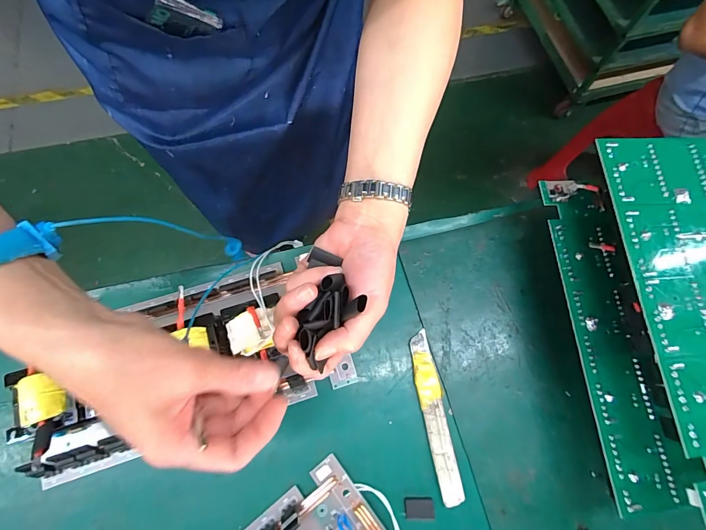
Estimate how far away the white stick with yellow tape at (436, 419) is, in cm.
34.5
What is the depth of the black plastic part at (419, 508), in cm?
32.2
